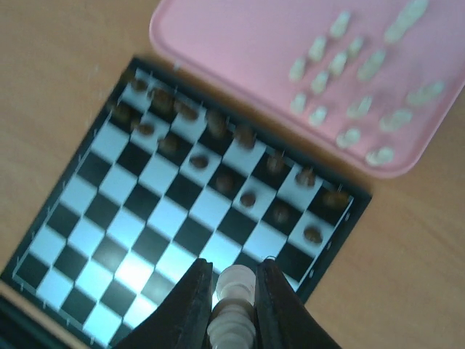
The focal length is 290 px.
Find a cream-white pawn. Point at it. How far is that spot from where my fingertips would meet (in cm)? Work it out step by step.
Where the fingertips would meet: pixel (236, 275), depth ≈ 9.5 cm
Cream-white pawn: pixel (391, 123), depth ≈ 28.1 cm
Forward = object depth - fingertip depth = 28.1 - 9.5 = 18.6 cm
Right of the fingertips ≈ 15.6 cm
Down from the fingertips ≈ -8.4 cm
Straight-line distance = √(forward² + right² + down²) = √(18.6² + 15.6² + (-8.4)²) = 25.7 cm
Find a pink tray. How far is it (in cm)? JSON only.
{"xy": [241, 45], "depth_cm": 30.2}
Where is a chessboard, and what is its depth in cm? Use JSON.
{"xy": [173, 181], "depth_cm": 28.8}
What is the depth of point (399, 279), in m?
0.274
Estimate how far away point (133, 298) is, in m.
0.285
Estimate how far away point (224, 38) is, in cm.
30.4
